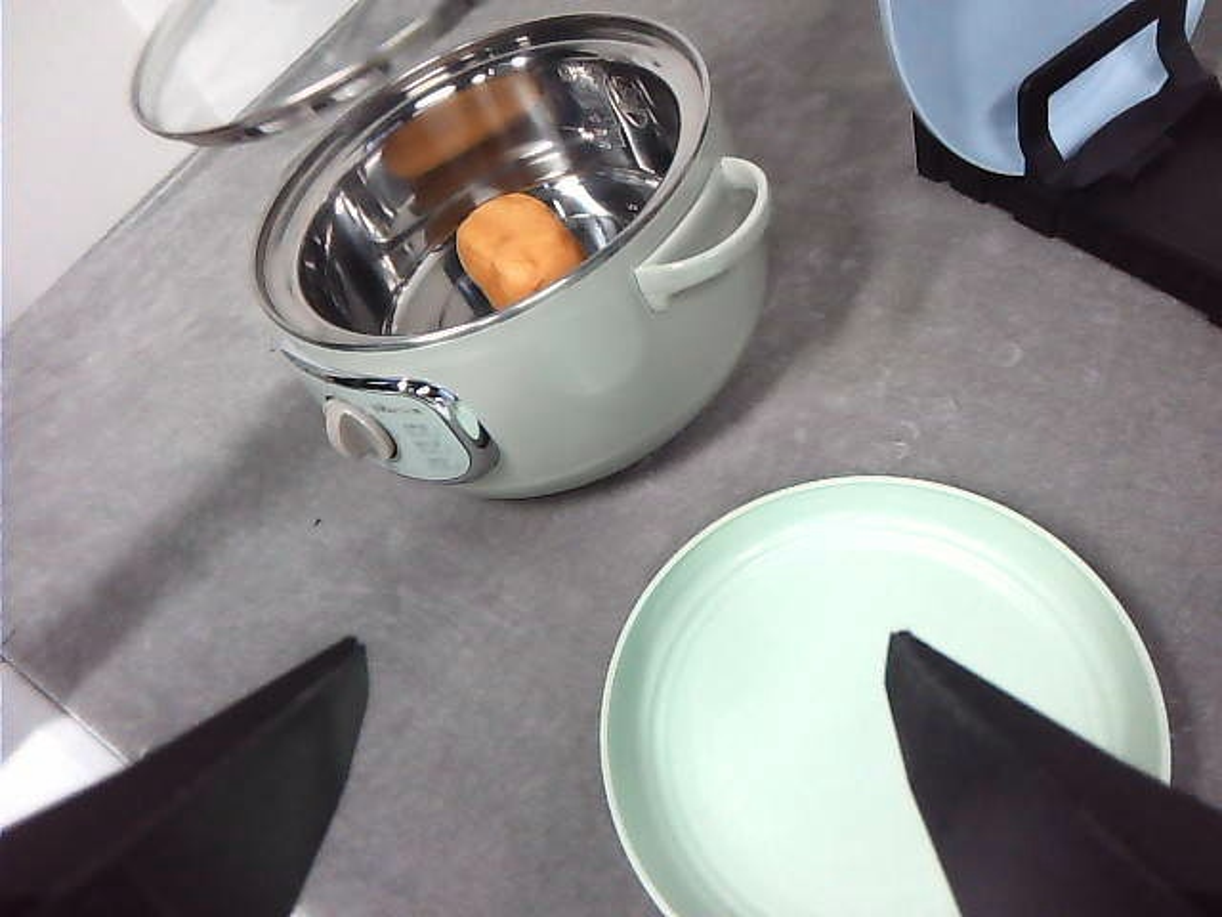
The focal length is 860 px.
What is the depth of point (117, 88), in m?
0.796
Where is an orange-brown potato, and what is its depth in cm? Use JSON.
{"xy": [522, 245], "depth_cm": 42.9}
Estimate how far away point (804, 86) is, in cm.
59.3
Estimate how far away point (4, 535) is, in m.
0.595
